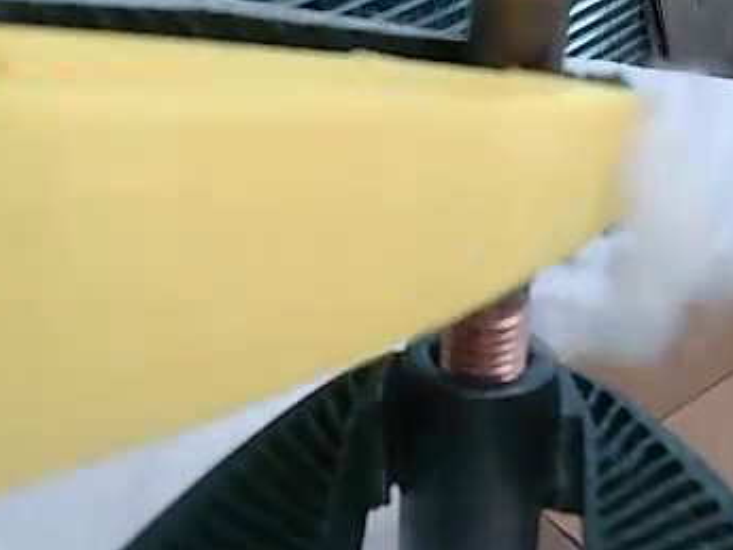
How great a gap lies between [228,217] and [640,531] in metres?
0.053

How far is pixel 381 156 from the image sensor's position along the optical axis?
0.248 feet

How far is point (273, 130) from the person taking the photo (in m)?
0.067

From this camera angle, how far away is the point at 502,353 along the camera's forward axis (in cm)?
11.7

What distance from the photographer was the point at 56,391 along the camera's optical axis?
0.063 metres

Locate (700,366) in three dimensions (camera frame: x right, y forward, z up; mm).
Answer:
(109, 303, -30)

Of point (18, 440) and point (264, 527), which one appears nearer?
point (18, 440)

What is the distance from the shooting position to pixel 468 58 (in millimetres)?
105

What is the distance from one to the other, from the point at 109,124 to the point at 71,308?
0.038 feet

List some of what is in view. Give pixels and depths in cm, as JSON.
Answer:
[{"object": "black sleeve", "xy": [479, 497], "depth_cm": 12.3}]

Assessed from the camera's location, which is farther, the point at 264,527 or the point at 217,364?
the point at 264,527

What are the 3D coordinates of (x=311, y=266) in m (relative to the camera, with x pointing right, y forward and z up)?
(-0.004, 0.073, 0.001)

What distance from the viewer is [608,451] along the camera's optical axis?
0.350 feet

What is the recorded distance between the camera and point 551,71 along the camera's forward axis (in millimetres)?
102

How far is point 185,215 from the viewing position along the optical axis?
0.065 m

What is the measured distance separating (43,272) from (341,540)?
0.185 feet
